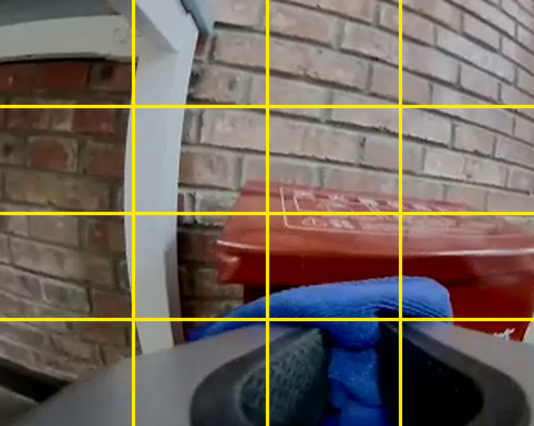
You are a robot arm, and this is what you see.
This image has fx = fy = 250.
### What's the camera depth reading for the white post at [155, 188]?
roughly 30 centimetres

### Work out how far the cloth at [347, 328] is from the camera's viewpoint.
roughly 9 centimetres

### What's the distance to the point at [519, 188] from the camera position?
roughly 38 centimetres

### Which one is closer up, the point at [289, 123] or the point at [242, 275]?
the point at [242, 275]

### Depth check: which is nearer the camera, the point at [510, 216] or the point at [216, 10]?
the point at [216, 10]

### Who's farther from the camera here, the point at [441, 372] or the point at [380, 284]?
the point at [380, 284]

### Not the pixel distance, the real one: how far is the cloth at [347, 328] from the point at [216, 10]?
roughly 43 centimetres

